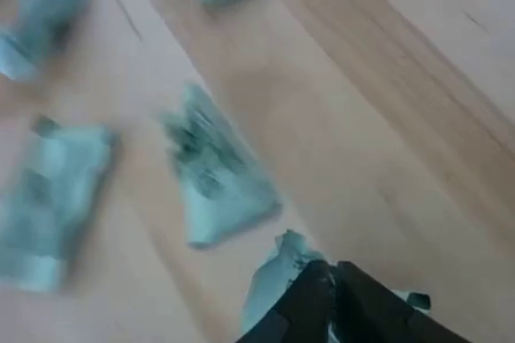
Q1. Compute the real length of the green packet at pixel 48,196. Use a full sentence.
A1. The estimated length of the green packet at pixel 48,196 is 6 centimeters.

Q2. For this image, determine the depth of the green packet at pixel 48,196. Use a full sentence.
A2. Relative to the camera, the green packet at pixel 48,196 sits at a depth of 13 centimeters.

